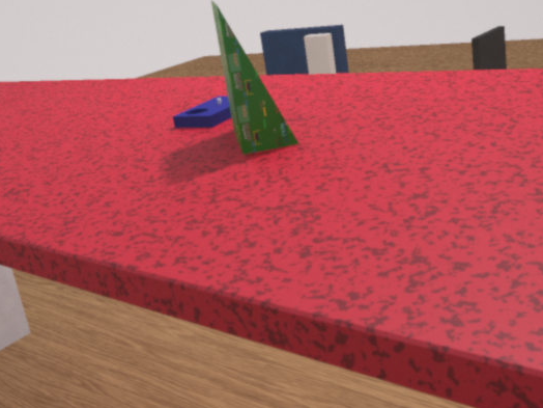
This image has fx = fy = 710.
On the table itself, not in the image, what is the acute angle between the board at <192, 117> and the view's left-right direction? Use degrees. 60 deg
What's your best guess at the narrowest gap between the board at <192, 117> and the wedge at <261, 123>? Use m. 0.04 m
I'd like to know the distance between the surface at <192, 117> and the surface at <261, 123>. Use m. 0.17 m
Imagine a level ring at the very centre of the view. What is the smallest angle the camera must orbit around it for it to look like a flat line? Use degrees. 20 deg
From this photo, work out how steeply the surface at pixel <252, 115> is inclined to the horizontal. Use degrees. 90 deg
